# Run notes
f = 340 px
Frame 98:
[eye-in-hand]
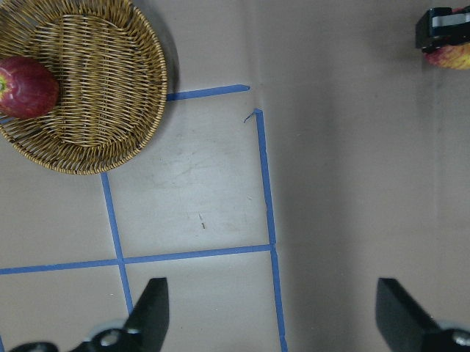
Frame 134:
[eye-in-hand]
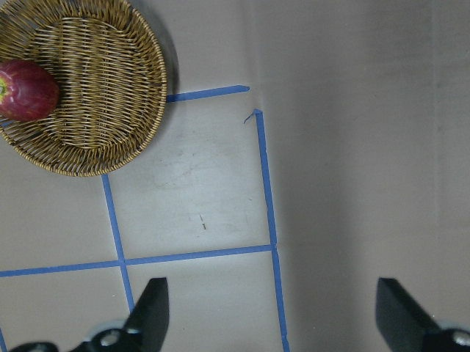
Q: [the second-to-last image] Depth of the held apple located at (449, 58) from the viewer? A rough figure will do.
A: Approximately 39 centimetres.
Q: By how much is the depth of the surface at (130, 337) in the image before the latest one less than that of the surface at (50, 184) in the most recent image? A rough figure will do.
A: 39 centimetres.
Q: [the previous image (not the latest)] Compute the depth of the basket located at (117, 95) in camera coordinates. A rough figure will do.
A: Approximately 46 centimetres.
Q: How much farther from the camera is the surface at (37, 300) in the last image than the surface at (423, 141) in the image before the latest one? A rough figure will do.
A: 7 centimetres.
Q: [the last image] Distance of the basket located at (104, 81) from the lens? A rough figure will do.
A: Approximately 46 centimetres.
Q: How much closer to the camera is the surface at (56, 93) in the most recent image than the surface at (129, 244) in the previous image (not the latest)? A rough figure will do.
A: 7 centimetres.
